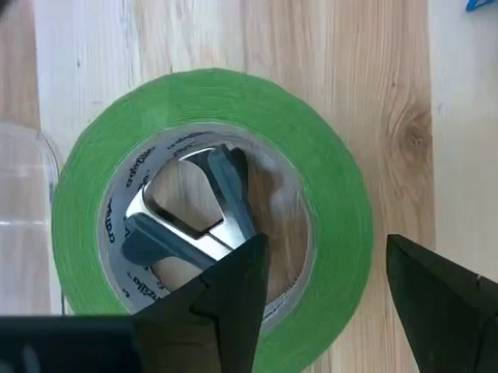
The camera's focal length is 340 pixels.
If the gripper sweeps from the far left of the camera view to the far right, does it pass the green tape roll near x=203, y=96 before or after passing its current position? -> before
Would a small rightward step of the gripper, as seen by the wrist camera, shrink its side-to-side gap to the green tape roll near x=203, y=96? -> no
